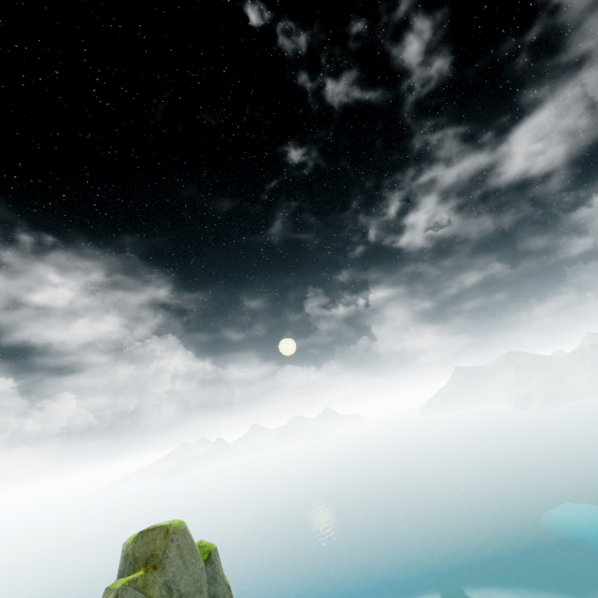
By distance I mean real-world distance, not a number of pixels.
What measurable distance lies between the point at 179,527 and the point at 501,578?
92.9 metres

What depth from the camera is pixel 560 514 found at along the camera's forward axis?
74.1 metres

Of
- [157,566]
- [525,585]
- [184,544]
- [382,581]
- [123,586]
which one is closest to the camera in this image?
[123,586]

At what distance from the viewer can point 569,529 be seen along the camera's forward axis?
69.2 metres

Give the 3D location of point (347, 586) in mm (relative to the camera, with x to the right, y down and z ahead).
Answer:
(12040, 71890, 74812)

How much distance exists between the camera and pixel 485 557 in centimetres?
7619

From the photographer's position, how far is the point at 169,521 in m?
11.6

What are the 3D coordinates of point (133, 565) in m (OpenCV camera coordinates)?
(-5.63, 9.05, 10.15)

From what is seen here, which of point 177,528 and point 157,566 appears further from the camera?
point 177,528

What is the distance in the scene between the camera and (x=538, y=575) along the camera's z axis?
219ft

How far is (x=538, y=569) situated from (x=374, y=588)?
3766 cm

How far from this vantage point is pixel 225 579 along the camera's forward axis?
1188cm

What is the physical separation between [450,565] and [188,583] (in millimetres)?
100324

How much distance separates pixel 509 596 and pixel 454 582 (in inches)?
592

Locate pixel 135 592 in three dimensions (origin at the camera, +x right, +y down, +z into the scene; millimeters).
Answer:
(-4987, 8937, 9094)

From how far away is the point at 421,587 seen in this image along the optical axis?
71375 millimetres

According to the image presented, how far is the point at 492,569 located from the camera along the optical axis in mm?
70875

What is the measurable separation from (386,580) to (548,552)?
38640mm

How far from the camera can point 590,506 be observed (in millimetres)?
73250

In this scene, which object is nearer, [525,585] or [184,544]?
[184,544]

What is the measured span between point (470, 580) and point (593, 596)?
2351 cm

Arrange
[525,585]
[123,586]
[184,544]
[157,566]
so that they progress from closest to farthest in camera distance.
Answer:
[123,586] → [157,566] → [184,544] → [525,585]

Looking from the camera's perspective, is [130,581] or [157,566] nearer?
[130,581]
